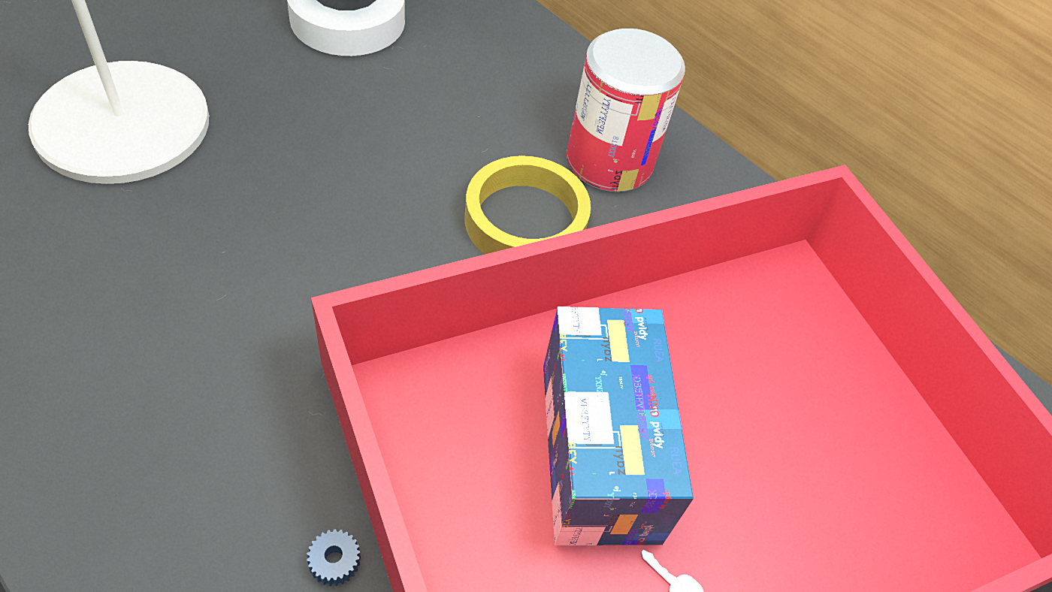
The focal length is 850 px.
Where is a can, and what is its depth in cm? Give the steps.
Location: (624, 108)
Opposite edges: (609, 191), (642, 30)
Apparent size = sqrt((642 - 609)^2 + (191 - 30)^2) = 164 px
Actual size: about 12.6 cm
Distance from the camera = focal length * actual size / apparent size = 850 * 12.6 / 164 = 65.3 cm
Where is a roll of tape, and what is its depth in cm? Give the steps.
Location: (524, 176)
Opposite edges: (465, 213), (582, 184)
Apparent size = sqrt((582 - 465)^2 + (213 - 184)^2) = 121 px
Actual size: about 9.7 cm
Distance from the camera = focal length * actual size / apparent size = 850 * 9.7 / 121 = 68.1 cm
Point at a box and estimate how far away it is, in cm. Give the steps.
Location: (613, 429)
Opposite edges: (610, 308), (625, 544)
Apparent size = sqrt((625 - 610)^2 + (544 - 308)^2) = 236 px
Actual size: about 14.3 cm
Distance from the camera = focal length * actual size / apparent size = 850 * 14.3 / 236 = 51.5 cm
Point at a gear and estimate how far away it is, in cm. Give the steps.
Location: (338, 568)
Opposite edges: (308, 563), (359, 552)
Apparent size = sqrt((359 - 308)^2 + (563 - 552)^2) = 52 px
Actual size: about 2.9 cm
Distance from the camera = focal length * actual size / apparent size = 850 * 2.9 / 52 = 47.4 cm
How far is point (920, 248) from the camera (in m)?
1.001
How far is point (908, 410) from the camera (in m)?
0.600
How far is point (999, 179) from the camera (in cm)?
88.6
